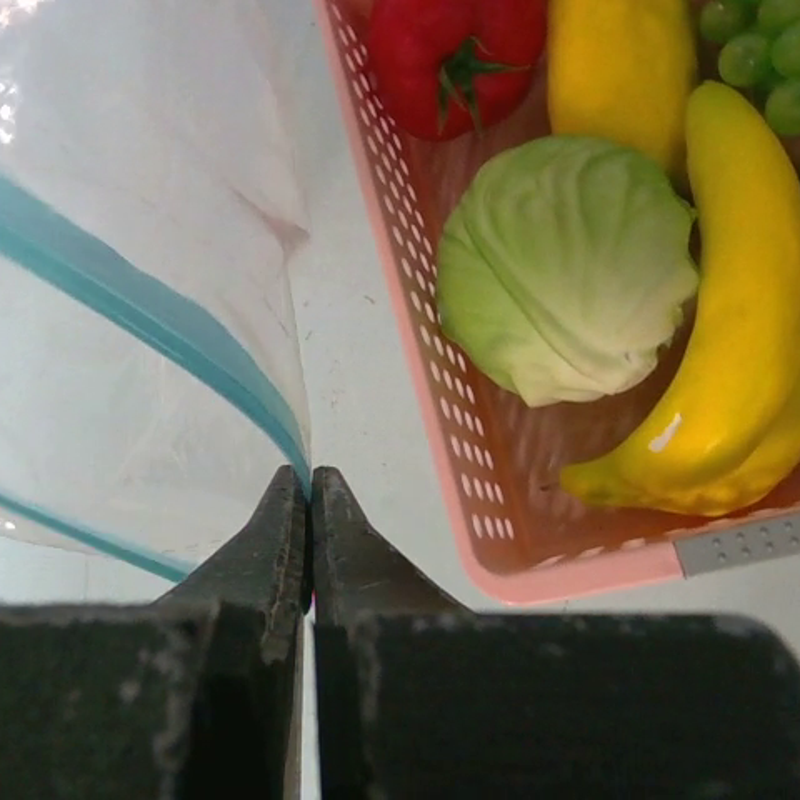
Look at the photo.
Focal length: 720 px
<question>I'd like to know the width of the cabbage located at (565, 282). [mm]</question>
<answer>Approximately 89 mm</answer>
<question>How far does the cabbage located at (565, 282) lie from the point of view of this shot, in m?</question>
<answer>Approximately 0.238 m</answer>
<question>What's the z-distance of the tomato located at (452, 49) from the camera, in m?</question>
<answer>Approximately 0.303 m</answer>
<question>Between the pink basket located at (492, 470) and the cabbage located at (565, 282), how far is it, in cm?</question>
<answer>Approximately 9.2 cm</answer>
